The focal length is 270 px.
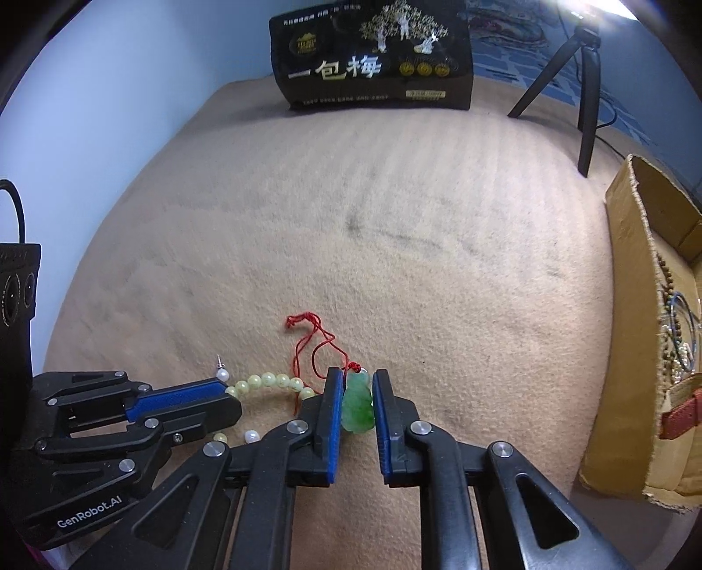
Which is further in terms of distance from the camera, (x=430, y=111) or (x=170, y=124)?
(x=170, y=124)

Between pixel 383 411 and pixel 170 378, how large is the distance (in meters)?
0.168

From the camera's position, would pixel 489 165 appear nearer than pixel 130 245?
Yes

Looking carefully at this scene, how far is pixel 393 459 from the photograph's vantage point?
7.0 cm

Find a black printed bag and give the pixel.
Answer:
(373,61)

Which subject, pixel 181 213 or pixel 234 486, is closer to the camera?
pixel 234 486

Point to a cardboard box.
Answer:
[631, 350]

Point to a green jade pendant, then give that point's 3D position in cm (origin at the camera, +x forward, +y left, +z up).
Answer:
[358,405], at (11.8, -0.2, -4.6)

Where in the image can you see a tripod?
(587, 80)

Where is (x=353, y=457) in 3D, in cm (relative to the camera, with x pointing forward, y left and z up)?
(12.7, 0.0, -8.2)

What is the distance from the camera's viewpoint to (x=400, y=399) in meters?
0.103

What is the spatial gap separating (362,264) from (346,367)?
0.068 meters

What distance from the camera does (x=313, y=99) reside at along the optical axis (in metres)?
0.269

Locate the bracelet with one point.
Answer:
(267, 380)

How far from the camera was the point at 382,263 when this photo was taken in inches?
6.77

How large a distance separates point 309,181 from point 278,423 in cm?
19.5

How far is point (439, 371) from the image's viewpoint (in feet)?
0.454

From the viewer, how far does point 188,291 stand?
19.3 cm

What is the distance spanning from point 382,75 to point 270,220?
22.1cm

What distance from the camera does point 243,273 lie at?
0.189m

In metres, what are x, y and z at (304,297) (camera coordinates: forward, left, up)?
(0.171, 0.031, 0.005)

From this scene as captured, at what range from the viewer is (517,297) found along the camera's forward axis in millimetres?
146

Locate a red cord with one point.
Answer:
(312, 318)
